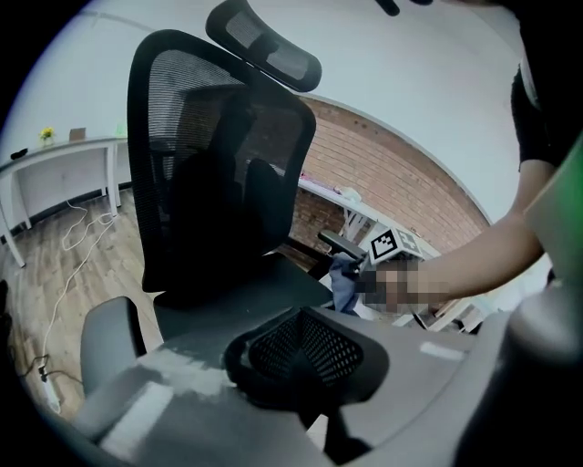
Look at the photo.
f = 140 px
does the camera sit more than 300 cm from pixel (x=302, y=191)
no

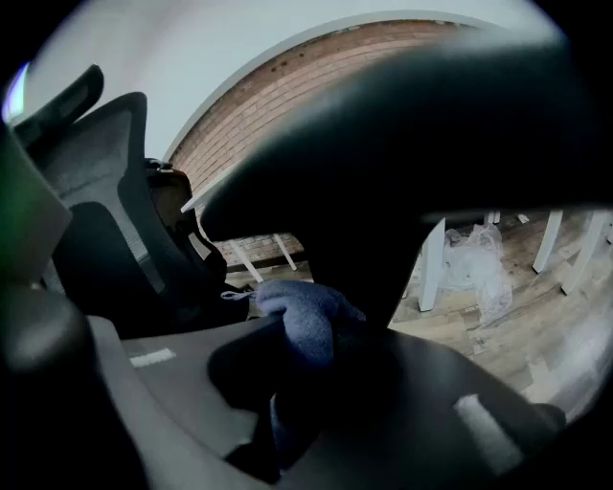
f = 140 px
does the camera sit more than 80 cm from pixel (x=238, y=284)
yes

